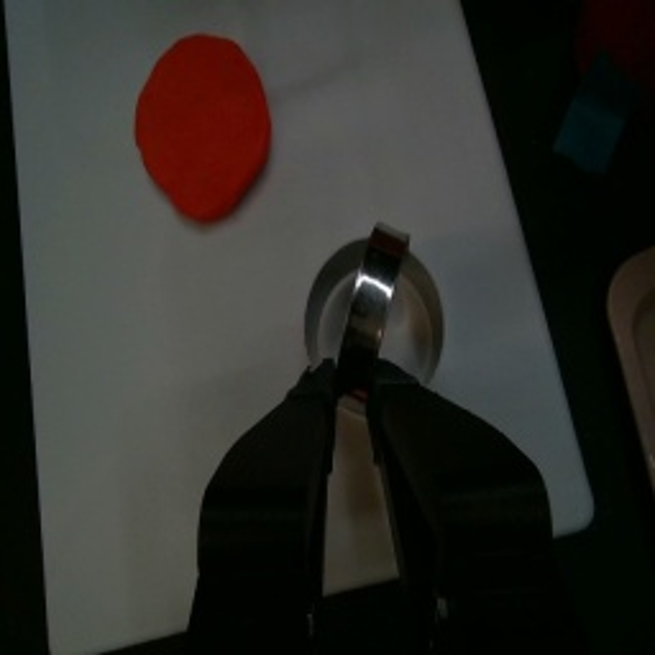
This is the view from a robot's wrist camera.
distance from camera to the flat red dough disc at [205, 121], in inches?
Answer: 8.5 inches from the camera.
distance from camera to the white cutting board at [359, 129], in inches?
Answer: 8.5 inches from the camera.
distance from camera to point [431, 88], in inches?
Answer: 8.3 inches from the camera.
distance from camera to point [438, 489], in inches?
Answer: 2.8 inches from the camera.
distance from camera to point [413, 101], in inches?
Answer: 8.3 inches from the camera.
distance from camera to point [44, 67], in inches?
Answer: 10.8 inches from the camera.
